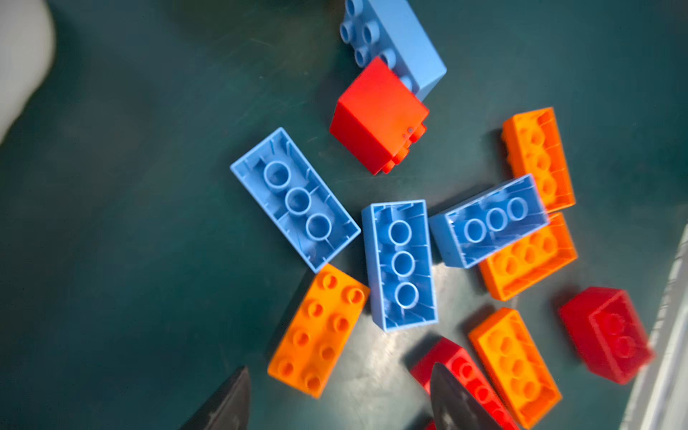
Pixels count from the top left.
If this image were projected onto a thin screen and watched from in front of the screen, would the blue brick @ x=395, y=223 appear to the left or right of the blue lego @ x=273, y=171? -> right
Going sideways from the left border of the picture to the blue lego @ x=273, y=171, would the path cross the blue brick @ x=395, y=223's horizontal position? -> no
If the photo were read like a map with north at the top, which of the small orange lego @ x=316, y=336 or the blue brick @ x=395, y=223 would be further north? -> the blue brick
